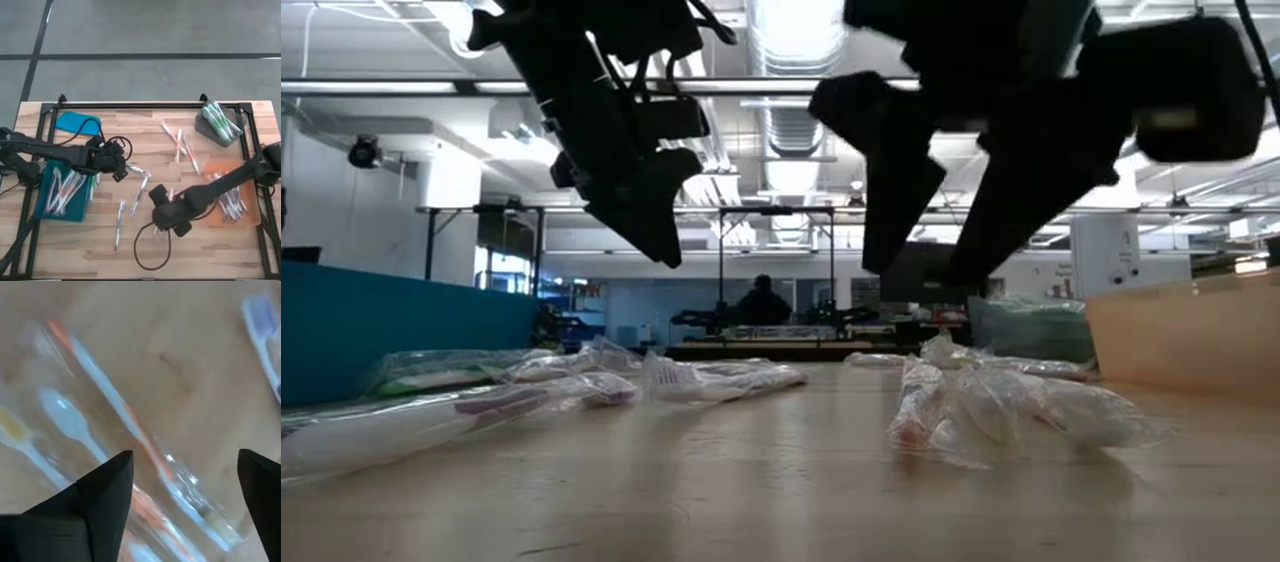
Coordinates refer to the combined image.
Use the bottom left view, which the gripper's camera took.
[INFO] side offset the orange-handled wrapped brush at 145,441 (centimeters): 2.5 left
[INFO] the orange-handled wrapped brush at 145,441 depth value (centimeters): 16.2
